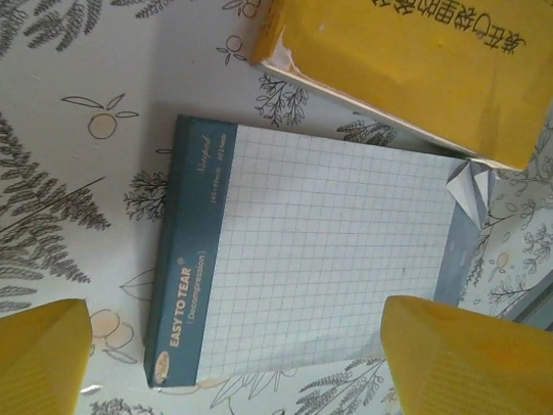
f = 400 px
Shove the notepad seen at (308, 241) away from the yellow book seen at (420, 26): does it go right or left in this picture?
left
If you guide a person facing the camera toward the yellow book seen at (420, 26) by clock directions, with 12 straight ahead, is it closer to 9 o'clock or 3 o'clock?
9 o'clock
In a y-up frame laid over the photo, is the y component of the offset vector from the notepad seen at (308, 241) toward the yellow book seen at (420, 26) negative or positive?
positive
